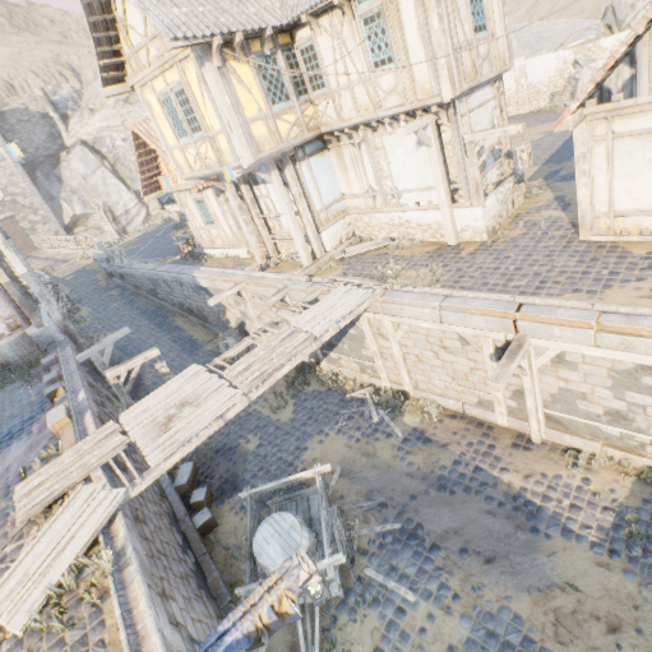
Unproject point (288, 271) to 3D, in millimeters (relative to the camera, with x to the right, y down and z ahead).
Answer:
(-1276, -2033, 14697)

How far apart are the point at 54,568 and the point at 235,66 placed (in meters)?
11.1

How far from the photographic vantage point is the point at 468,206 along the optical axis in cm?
1126

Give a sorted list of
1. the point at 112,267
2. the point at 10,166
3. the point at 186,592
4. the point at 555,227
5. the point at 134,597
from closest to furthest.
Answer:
1. the point at 134,597
2. the point at 186,592
3. the point at 555,227
4. the point at 112,267
5. the point at 10,166

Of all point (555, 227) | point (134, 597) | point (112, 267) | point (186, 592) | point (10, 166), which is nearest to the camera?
point (134, 597)

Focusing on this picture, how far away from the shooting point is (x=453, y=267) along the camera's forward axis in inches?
423

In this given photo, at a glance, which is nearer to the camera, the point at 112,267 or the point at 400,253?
the point at 400,253

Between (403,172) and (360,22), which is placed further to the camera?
(403,172)

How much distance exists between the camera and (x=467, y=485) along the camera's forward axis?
30.2ft

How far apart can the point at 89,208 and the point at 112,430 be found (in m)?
45.3

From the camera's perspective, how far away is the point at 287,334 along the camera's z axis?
10205 millimetres

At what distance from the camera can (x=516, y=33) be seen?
27.7m

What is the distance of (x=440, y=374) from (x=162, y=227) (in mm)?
27742

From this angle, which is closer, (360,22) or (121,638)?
(121,638)

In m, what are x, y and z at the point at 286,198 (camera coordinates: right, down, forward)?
(-1.21, -4.08, 12.72)

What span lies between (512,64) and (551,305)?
8223 millimetres

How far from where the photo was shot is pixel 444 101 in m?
9.55

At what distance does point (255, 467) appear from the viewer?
11985 millimetres

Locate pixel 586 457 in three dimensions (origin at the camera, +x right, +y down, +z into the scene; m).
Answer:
(5.63, 2.80, 8.68)

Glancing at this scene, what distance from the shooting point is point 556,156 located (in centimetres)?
1560

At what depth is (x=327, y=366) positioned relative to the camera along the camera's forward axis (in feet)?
47.3

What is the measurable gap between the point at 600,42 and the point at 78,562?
30.3 meters

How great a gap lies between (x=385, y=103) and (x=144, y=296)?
18634 millimetres
